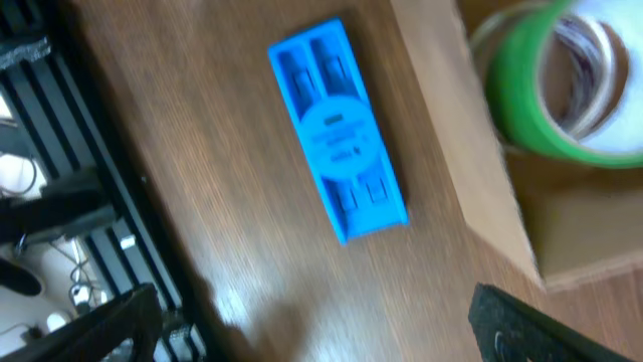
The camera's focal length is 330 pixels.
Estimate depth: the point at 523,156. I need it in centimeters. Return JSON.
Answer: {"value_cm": 22.9}
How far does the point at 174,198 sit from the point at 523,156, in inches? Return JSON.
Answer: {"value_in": 10.5}
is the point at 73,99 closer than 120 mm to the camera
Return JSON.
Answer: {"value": false}
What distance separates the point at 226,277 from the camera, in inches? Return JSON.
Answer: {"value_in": 10.6}
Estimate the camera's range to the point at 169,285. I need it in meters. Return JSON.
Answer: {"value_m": 0.256}
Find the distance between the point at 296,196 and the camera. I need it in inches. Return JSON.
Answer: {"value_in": 9.9}
